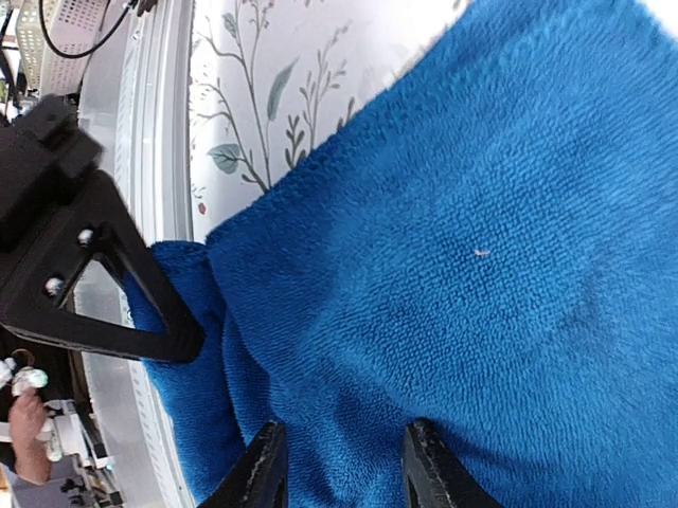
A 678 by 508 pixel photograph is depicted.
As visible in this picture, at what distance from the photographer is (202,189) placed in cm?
17.9

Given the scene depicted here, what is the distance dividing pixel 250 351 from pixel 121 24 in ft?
1.644

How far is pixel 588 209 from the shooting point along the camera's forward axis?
2.46 inches

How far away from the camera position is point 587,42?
0.195 ft

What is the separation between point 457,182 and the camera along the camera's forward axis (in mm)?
81

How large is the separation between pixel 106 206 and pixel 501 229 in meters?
0.124

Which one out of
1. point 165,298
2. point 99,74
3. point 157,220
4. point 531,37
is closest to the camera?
point 531,37

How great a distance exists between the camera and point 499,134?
0.074 m

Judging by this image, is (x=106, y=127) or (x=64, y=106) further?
(x=106, y=127)

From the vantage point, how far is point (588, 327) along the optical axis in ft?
0.207

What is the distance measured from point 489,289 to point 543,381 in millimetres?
25

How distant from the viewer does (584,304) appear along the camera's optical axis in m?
0.064

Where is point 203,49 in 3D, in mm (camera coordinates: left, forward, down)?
(83, 185, -123)

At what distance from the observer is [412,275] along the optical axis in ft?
0.288

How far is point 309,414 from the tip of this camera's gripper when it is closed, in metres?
0.017

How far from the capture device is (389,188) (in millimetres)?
95

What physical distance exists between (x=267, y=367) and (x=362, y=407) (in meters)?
0.039

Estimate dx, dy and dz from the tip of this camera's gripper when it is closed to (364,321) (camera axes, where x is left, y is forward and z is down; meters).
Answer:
(-0.005, 0.002, -0.033)

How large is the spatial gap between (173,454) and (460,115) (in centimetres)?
30.5

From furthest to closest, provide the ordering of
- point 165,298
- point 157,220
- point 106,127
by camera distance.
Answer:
point 106,127 > point 157,220 > point 165,298

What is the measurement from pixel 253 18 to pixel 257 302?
0.138 meters

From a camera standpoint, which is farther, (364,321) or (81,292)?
(81,292)

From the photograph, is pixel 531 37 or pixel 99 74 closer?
pixel 531 37

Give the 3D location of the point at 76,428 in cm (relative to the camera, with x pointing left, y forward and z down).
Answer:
(69.4, 69.2, 46.5)

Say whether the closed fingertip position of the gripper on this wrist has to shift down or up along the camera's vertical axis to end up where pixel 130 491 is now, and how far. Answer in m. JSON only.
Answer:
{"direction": "down", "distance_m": 0.326}

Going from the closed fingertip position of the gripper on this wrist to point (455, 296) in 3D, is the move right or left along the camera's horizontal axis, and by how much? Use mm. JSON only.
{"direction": "right", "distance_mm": 25}

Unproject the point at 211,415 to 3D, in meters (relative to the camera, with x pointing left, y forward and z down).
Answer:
(0.051, 0.127, 0.065)
